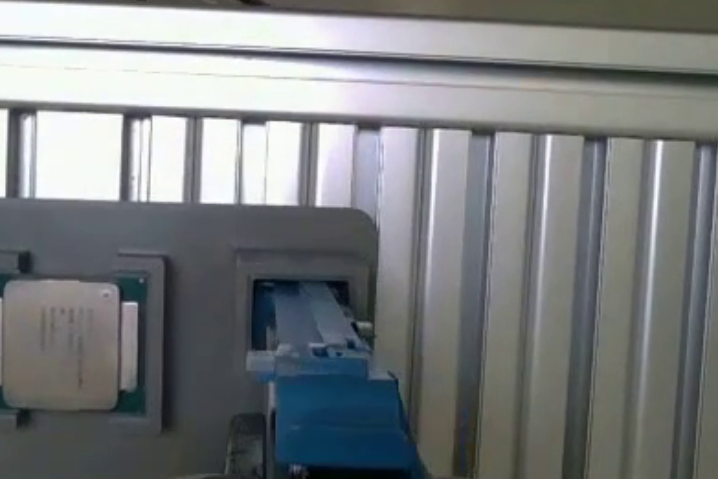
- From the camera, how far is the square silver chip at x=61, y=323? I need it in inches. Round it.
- approximately 9 inches
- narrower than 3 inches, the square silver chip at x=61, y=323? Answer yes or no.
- yes
